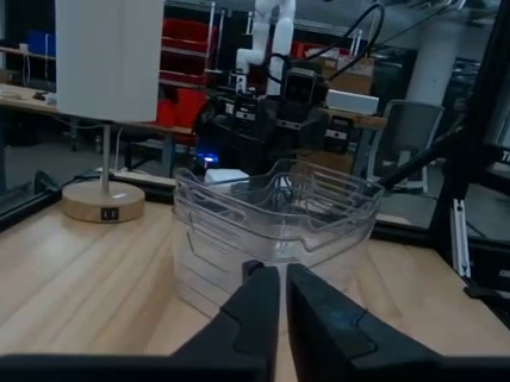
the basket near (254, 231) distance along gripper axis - 238 millimetres
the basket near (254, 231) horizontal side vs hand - left
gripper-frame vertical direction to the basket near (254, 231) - down
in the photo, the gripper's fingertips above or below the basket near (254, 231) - below
